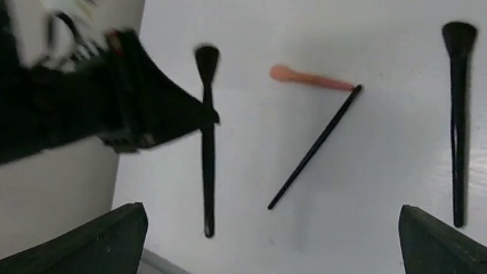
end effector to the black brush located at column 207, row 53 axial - 27.6 cm
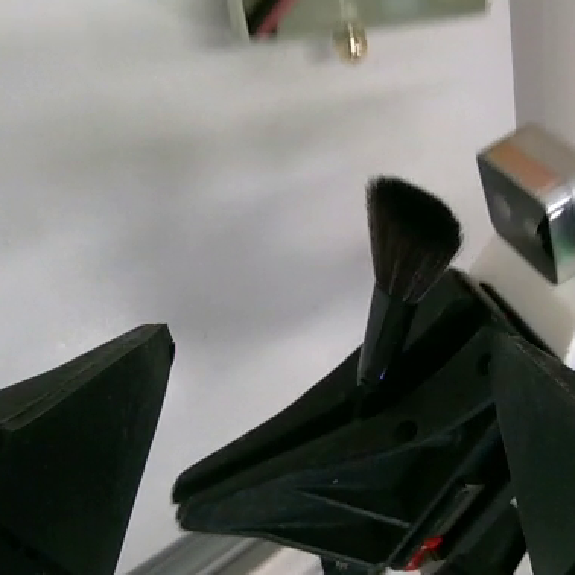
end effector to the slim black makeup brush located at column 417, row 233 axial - 3.1 cm
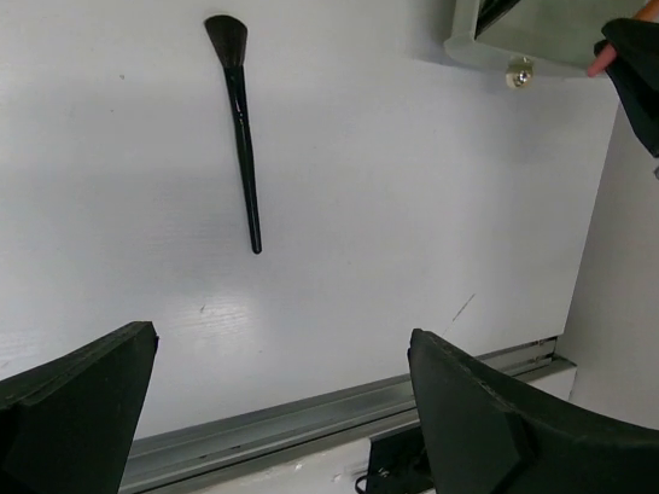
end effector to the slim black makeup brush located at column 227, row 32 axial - 26.1 cm
